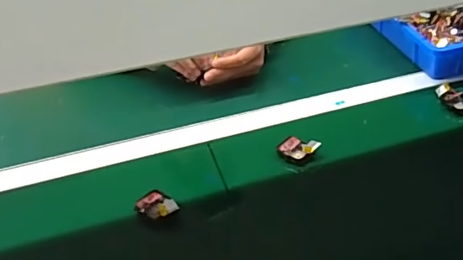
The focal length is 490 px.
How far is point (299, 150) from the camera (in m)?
0.65
